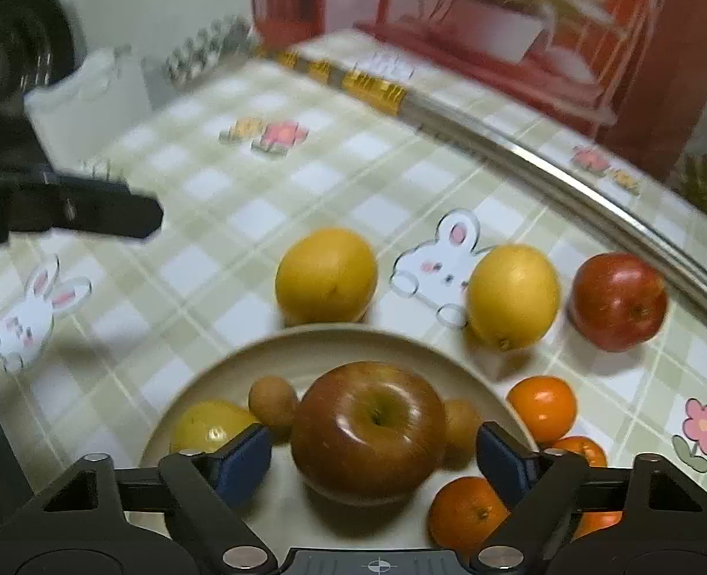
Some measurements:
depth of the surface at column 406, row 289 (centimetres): 27.5
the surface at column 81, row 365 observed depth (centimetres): 23.9
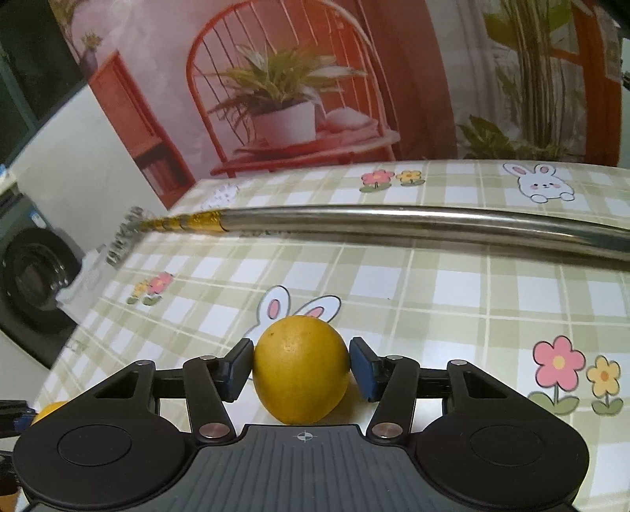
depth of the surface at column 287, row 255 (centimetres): 28.9
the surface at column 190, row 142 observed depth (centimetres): 64.8
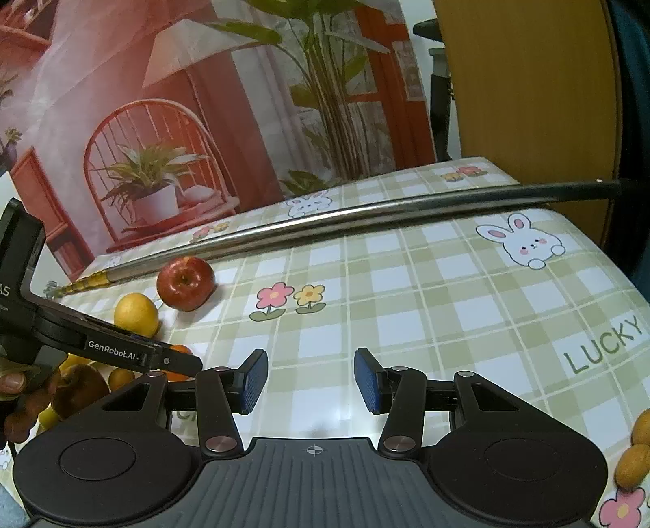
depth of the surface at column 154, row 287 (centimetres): 40.6
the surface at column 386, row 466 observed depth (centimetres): 4.9
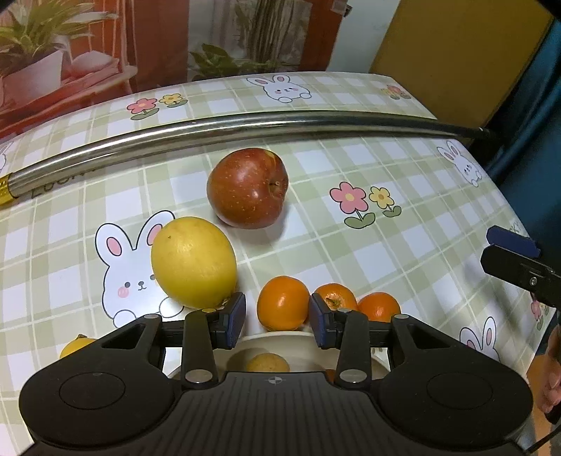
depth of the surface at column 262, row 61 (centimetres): 52.9
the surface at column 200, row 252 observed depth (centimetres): 14.1
